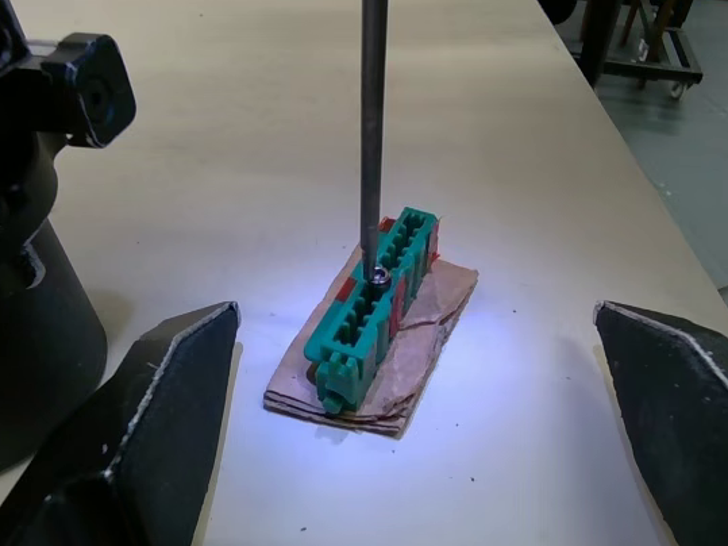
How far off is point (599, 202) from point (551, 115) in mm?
48

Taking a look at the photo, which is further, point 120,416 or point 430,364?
point 430,364

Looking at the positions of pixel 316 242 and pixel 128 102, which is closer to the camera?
pixel 128 102

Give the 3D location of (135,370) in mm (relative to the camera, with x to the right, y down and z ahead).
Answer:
(-30, 13, 71)

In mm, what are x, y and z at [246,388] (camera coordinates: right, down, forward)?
(-22, 22, 101)

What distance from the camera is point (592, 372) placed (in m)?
0.101

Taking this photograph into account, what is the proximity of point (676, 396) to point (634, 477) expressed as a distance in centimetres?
2.2

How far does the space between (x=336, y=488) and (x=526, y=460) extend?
0.032 metres

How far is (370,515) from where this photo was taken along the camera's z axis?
3.27 inches

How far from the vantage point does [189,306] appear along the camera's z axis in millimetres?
115

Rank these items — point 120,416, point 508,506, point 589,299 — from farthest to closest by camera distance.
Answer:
point 589,299
point 508,506
point 120,416

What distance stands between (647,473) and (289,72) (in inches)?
6.84

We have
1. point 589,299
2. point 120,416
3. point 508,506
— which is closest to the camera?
point 120,416

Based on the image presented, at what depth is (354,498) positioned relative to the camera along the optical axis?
8.5cm

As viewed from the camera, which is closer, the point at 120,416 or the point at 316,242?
the point at 120,416

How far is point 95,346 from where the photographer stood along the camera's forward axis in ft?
0.335

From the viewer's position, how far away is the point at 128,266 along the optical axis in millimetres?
124

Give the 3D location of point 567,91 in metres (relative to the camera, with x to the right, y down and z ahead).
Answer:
(0.073, -0.065, 0.189)

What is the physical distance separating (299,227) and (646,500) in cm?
9.3

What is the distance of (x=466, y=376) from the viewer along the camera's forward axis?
0.103m

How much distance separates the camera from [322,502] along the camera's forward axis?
0.085 metres

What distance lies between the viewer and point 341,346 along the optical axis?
0.293ft

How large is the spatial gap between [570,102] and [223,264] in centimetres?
13.2
